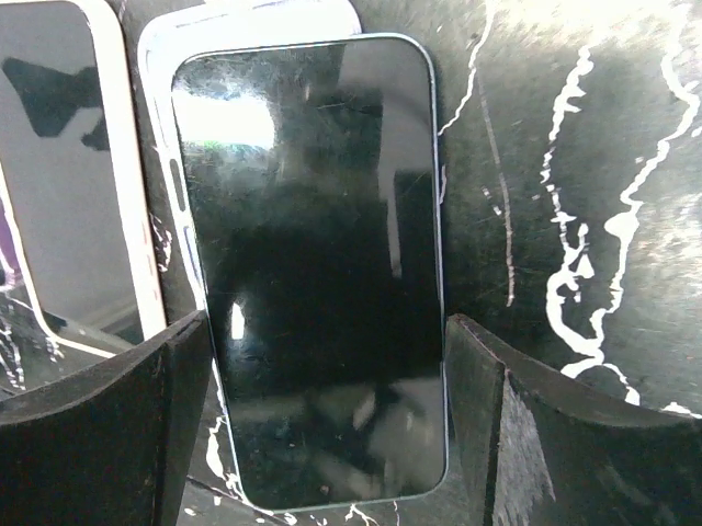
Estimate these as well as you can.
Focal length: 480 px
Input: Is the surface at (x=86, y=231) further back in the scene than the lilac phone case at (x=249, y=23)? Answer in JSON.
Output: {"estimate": true}
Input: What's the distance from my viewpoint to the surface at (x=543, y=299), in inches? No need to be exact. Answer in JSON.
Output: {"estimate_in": 6}
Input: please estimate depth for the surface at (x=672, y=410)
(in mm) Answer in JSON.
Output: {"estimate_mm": 138}
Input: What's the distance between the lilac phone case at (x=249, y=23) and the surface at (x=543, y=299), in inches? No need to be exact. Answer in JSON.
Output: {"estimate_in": 5}
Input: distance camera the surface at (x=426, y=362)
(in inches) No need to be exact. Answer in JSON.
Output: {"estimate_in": 6}
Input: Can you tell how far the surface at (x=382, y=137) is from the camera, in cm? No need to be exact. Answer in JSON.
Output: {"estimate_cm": 13}
